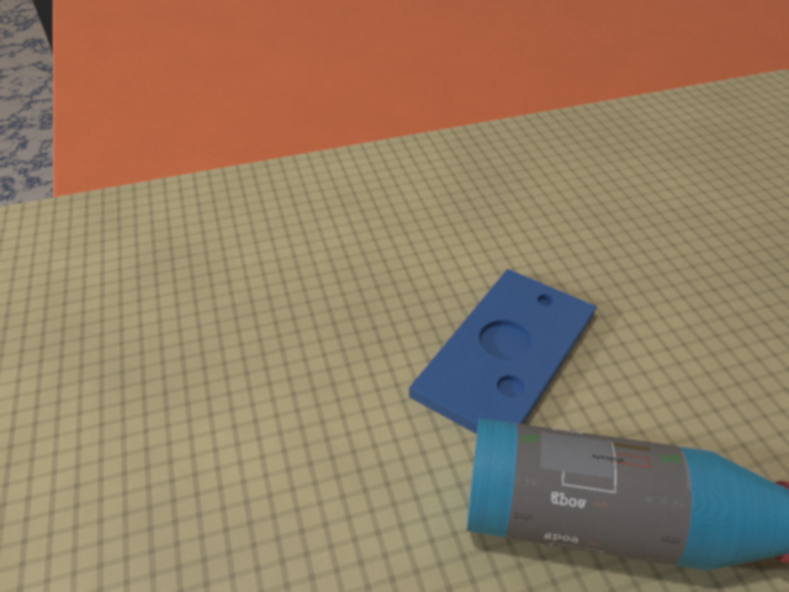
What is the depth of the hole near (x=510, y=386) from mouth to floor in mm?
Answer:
4 mm
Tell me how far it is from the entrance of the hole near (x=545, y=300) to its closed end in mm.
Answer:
4 mm
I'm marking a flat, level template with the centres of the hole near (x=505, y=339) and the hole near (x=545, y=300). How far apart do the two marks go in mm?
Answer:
38 mm
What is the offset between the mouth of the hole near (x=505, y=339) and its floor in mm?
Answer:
4 mm
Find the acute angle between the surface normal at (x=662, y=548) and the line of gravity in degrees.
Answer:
77 deg
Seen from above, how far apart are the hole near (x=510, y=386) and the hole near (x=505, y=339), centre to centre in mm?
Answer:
30 mm
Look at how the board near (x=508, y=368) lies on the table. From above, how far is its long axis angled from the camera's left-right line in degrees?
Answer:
56 deg
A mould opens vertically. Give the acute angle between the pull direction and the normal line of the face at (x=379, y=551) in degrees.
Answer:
0 deg
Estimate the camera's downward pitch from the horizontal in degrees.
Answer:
45 deg
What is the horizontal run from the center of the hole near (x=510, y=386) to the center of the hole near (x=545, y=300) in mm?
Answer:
64 mm
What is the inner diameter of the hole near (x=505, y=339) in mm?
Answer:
27 mm
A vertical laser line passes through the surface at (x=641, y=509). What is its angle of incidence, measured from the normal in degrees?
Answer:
40 deg
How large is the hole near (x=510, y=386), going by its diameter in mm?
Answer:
13 mm
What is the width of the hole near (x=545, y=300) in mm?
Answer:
9 mm
